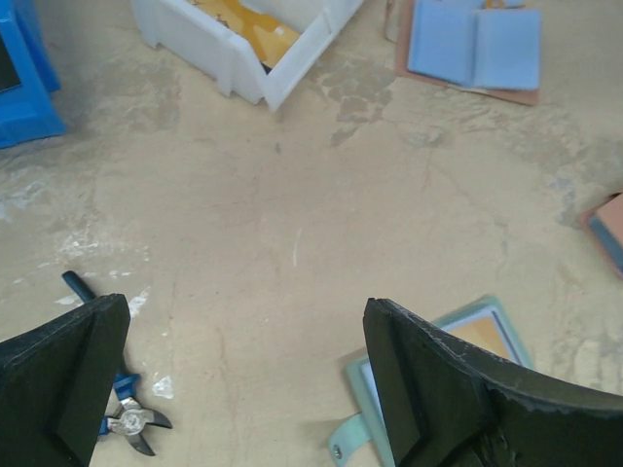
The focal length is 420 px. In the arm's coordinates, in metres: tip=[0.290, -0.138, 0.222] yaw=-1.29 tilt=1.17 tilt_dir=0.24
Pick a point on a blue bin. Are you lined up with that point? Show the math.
Blue bin: at (10, 117)
Where the gripper would land if lowered vertically: (229, 348)
Offset right in the image ≈ -0.176 m
Offset up in the image ≈ 0.165 m
Image right, in the arm's axes = (cos(yaw), sin(yaw)) = (cos(-1.29), sin(-1.29)) = (0.277, -0.961)
Image up, in the arm's axes = (-sin(yaw), cos(yaw)) = (0.961, 0.277)
Move = offset right * image right + offset up * image up = -0.176 * (0.277, -0.961) + 0.165 * (0.961, 0.277) = (0.110, 0.215) m
New position = tip + move = (0.290, -0.138) + (0.110, 0.215) = (0.400, 0.077) m
Length of the move = sqrt(0.110^2 + 0.215^2) = 0.242 m
Lined up (within 0.02 m)? 0.242 >= 0.02, so no
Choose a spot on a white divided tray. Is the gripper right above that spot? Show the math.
White divided tray: at (176, 26)
Where the gripper would land if lowered vertically: (229, 348)
Offset right in the image ≈ -0.057 m
Offset up in the image ≈ 0.268 m
Image right, in the arm's axes = (cos(yaw), sin(yaw)) = (cos(-1.29), sin(-1.29)) = (0.277, -0.961)
Image up, in the arm's axes = (-sin(yaw), cos(yaw)) = (0.961, 0.277)
Move = offset right * image right + offset up * image up = -0.057 * (0.277, -0.961) + 0.268 * (0.961, 0.277) = (0.242, 0.129) m
New position = tip + move = (0.290, -0.138) + (0.242, 0.129) = (0.532, -0.009) m
Length of the move = sqrt(0.242^2 + 0.129^2) = 0.274 m
Lined up (within 0.02 m)? 0.274 >= 0.02, so no
